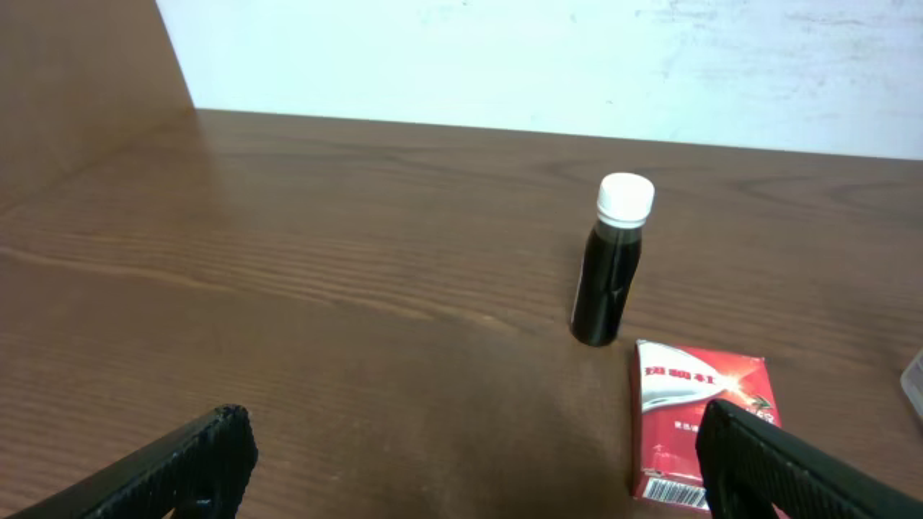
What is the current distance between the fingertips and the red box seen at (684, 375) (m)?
0.205
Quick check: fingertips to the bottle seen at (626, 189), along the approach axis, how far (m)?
0.173
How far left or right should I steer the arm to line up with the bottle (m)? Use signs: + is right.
+0.088
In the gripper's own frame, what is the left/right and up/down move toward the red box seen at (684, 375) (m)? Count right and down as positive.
[+0.121, +0.098]
